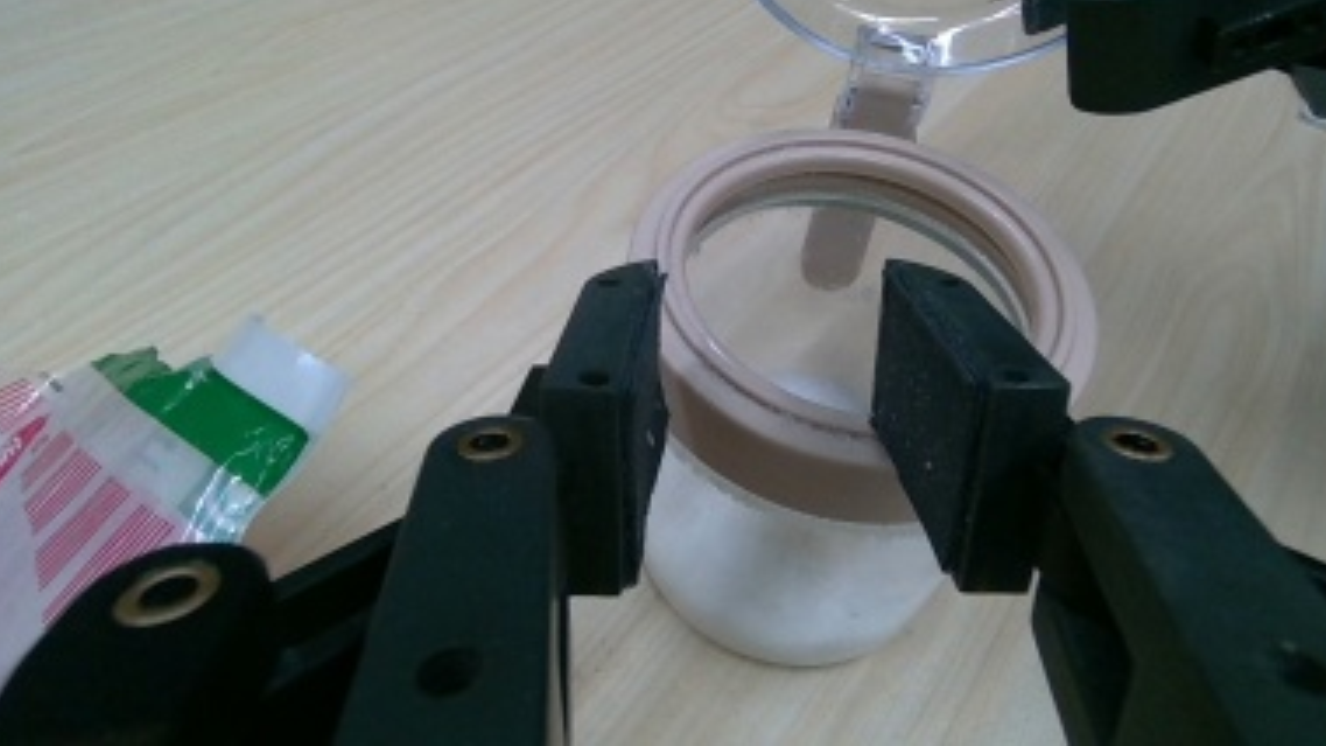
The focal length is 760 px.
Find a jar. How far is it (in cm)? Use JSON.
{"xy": [788, 562], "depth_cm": 14.4}
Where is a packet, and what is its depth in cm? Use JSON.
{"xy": [141, 453], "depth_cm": 12.7}
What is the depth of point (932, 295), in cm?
9.7
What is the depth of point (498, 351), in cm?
22.8
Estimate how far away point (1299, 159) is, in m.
0.33
